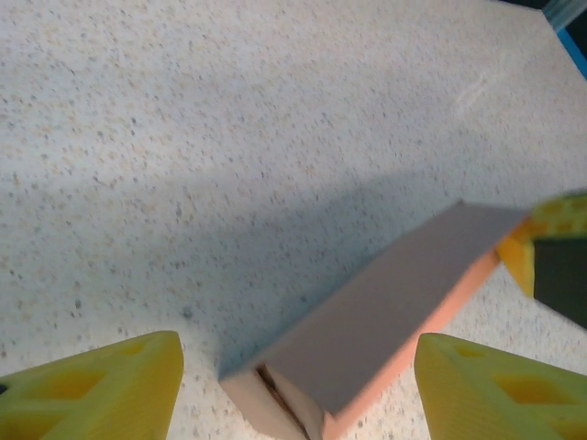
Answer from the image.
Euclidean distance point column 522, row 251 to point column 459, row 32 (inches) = 18
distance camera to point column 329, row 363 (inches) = 5
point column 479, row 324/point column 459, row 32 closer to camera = point column 479, row 324
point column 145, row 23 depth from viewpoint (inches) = 13
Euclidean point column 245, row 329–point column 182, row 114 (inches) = 7
